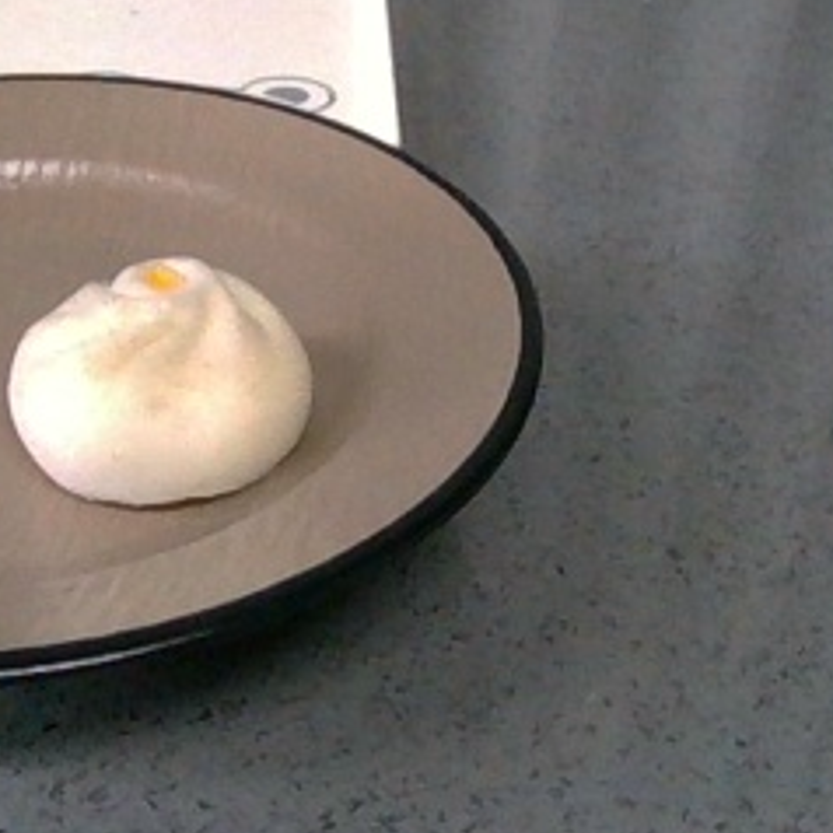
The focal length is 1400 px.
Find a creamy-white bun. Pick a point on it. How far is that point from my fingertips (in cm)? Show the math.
Where the fingertips would meet: at (380, 603), depth: about 10.0 cm
Creamy-white bun: at (166, 386), depth: about 25.5 cm
Ahead = object depth - fingertip depth = 25.5 - 10.0 = 15.5 cm
Right of the fingertips: about -2.7 cm
Down from the fingertips: about -0.5 cm
Total distance = sqrt(ahead^2 + right^2 + down^2) = sqrt(15.5^2 + (-2.7)^2 + (-0.5)^2) = 15.7 cm
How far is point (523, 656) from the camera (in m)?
0.27
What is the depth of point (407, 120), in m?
0.50
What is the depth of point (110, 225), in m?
0.36
